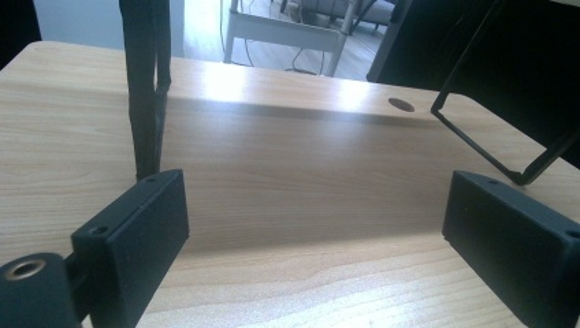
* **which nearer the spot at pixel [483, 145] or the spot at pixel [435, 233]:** the spot at pixel [435, 233]
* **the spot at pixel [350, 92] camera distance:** 0.45 m
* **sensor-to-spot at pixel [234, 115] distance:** 0.31 m
